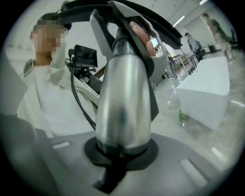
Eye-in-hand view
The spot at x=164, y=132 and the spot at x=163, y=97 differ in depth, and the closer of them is the spot at x=164, y=132.
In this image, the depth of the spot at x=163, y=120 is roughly 101.0 cm.
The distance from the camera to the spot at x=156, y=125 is 102.7 cm.
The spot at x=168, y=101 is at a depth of 136.9 cm.
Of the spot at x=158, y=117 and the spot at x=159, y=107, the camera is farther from the spot at x=159, y=107.
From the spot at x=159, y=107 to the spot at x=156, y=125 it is 58.0 cm.
